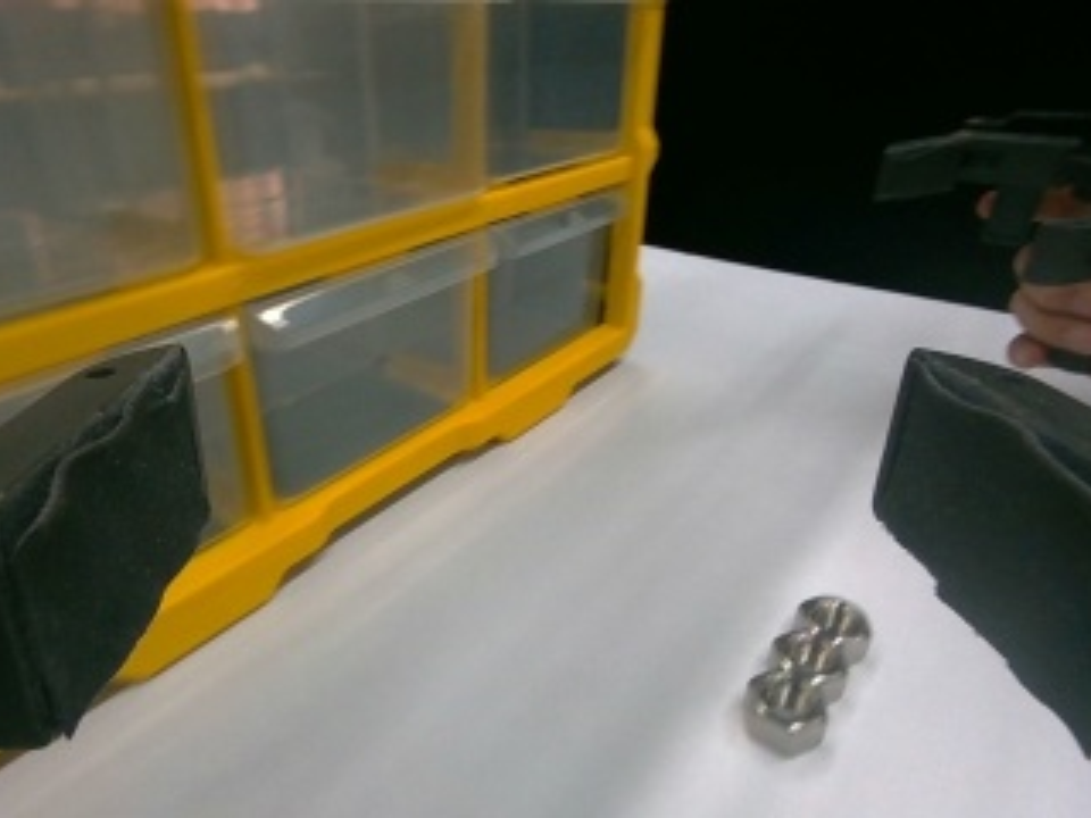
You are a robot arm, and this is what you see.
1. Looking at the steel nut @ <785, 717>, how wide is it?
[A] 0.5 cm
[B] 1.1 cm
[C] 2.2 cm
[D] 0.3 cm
[C]
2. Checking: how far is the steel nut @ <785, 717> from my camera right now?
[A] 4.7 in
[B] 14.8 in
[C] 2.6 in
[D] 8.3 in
[D]
